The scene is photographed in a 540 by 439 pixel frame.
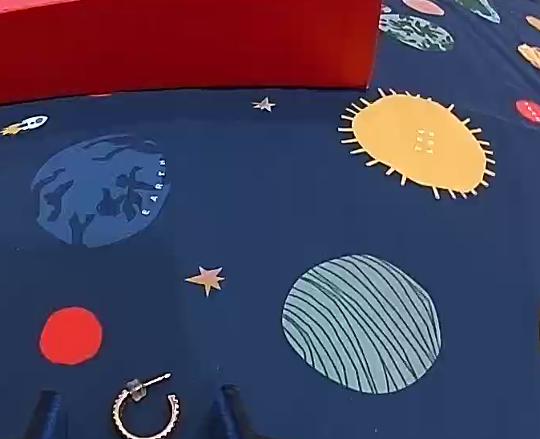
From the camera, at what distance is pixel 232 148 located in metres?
0.192

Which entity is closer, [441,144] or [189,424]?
[189,424]

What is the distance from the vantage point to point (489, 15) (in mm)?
336

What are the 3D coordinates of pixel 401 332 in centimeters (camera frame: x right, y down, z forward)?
(4.1, 3.2, 14.3)

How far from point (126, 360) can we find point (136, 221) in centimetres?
5.2

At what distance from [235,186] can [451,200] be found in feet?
0.274

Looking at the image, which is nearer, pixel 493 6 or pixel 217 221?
pixel 217 221

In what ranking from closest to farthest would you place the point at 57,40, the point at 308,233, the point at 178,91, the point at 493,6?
the point at 308,233 → the point at 57,40 → the point at 178,91 → the point at 493,6

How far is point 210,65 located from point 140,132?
0.146 ft

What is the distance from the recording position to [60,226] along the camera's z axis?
16.0 centimetres

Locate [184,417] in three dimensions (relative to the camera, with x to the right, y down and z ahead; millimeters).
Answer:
(-21, 51, 120)

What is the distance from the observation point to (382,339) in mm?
141

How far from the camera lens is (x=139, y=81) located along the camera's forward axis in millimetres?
212

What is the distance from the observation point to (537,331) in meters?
0.147

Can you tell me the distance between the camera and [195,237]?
161 mm

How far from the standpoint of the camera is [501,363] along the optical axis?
0.138 meters

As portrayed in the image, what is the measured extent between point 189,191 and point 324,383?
3.26 inches
